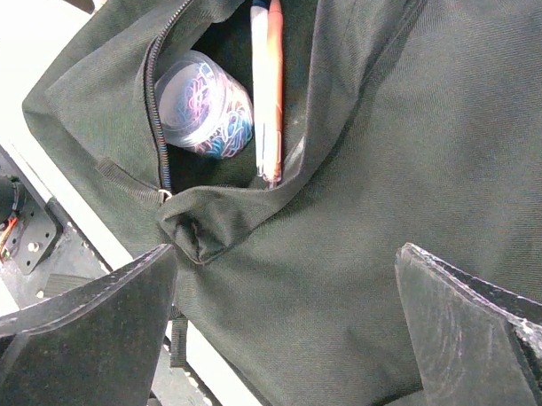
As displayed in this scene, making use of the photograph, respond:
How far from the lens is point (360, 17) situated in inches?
7.58

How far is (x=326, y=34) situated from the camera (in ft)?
0.639

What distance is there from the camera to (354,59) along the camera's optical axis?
0.206 m

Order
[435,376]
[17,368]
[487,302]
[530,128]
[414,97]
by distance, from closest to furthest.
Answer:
[17,368] → [487,302] → [435,376] → [530,128] → [414,97]

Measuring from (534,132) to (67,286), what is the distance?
432mm

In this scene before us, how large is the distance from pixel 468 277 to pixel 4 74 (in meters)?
0.655

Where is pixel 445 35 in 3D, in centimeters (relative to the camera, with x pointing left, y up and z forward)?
(-9.2, 8.8, 19.7)

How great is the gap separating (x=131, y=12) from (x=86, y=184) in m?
0.136

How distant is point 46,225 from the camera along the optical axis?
44.2 centimetres

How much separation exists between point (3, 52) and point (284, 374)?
60.8 cm

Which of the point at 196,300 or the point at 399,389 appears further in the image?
the point at 196,300

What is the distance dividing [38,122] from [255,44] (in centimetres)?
18.1

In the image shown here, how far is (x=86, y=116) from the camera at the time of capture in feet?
0.899

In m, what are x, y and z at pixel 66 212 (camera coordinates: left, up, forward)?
(0.232, -0.011, 0.446)

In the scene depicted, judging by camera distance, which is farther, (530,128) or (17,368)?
(530,128)

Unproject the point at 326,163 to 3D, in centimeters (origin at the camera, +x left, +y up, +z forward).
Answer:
(-3.6, 2.5, 24.4)

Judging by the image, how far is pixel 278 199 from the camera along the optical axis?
0.223 m

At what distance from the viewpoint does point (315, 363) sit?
225 millimetres

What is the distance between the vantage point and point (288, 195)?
0.224 meters

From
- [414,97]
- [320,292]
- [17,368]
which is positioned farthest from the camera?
[320,292]

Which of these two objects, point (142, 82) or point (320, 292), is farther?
point (320, 292)

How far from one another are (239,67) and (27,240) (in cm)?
34.0

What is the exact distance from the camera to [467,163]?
20.0cm
